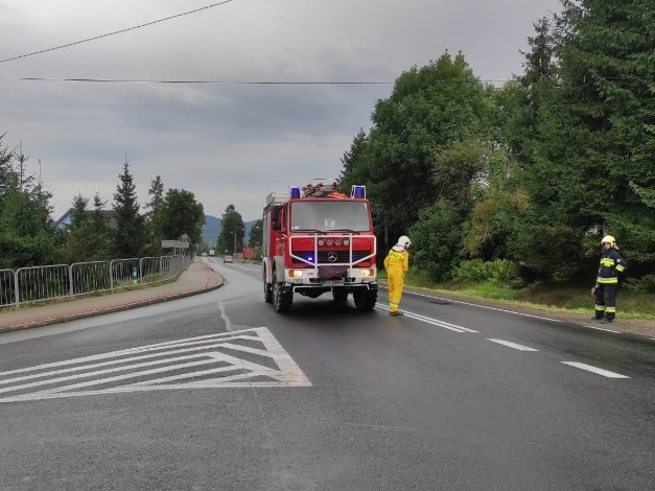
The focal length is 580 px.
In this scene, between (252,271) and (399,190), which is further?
(252,271)

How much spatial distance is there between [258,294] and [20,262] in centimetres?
905

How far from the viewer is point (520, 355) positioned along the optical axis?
8.72 m

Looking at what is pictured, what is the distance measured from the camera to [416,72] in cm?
4365

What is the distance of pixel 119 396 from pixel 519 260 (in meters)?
19.6

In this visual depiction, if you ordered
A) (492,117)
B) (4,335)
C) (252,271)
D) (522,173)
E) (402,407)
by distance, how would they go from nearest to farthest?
(402,407) → (4,335) → (522,173) → (492,117) → (252,271)

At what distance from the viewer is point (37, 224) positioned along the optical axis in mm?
24105

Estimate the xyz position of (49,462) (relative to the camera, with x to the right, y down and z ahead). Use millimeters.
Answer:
(-2056, 1604, 4240)

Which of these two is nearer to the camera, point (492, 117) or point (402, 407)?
point (402, 407)

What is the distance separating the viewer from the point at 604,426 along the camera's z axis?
5.13m

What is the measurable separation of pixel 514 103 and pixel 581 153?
815 inches

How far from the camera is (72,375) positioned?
293 inches

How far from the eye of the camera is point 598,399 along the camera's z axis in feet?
20.0

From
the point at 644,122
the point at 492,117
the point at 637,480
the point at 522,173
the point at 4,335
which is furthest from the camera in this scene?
the point at 492,117

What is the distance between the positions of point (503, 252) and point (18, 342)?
25278 millimetres

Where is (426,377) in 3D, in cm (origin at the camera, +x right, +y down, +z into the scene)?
(121, 161, 708)

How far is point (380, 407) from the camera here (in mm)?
5684

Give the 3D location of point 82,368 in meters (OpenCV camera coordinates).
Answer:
(-3.38, 1.69, 7.93)

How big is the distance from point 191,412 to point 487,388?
10.7ft

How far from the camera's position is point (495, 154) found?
3387cm

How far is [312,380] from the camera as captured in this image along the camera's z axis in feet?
22.6

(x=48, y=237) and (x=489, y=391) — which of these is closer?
(x=489, y=391)

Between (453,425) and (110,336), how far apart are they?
26.5ft
